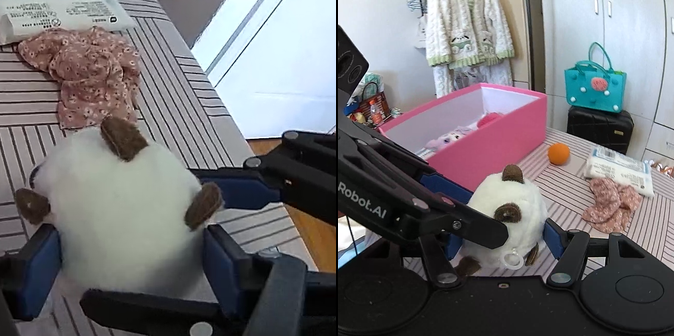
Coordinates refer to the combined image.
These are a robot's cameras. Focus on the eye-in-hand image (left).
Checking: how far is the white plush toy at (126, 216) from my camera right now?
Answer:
Looks like 15.0 cm.
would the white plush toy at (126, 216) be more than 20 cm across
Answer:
No
